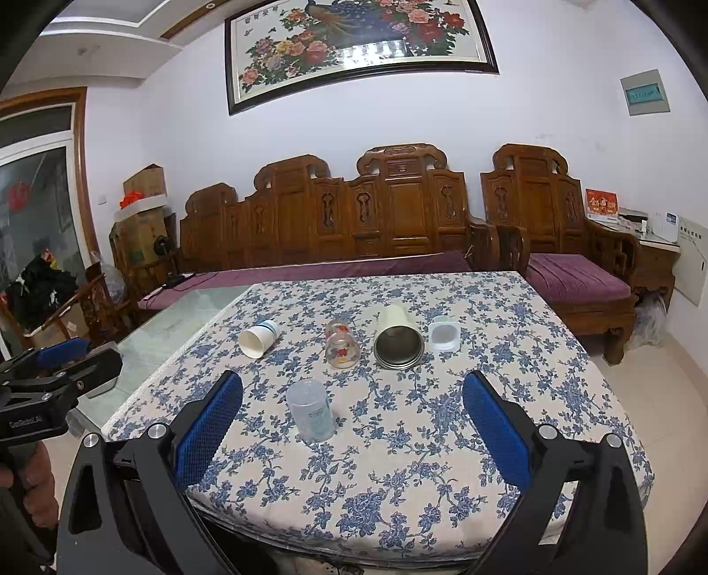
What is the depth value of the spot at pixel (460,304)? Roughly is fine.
about 678 millimetres

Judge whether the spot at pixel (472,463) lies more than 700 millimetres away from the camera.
no

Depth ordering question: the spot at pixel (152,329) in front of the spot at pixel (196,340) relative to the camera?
no

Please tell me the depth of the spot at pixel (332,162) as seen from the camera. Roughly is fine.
about 1530 millimetres

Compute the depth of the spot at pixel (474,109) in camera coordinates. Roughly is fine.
about 1211 millimetres

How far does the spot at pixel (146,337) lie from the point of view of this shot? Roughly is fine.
about 732 millimetres

